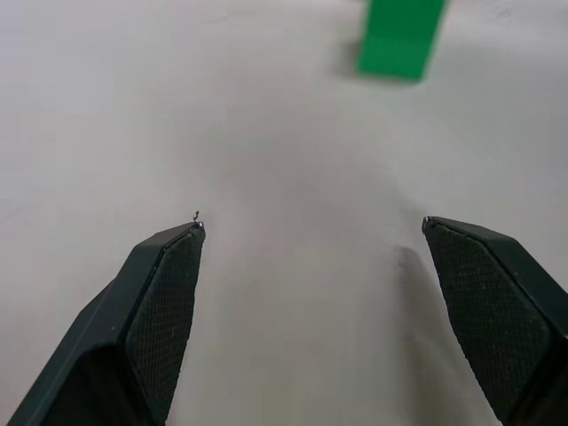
what's the real distance the spot at (424, 413) to the spot at (165, 398)
Report lengths in centimetres. Round it.
6
From the viewpoint of this shot, is the spot at (295, 399) under 6 cm away?
no
How distant is the spot at (447, 333) from the spot at (295, 399) in centimetres? Round it.
4
distance the spot at (168, 335) and the spot at (360, 400)
Report lengths in centimetres. Round it.
5
Given the spot at (424, 413) and the spot at (537, 410), return the one farther from the camera.
spot at (424, 413)
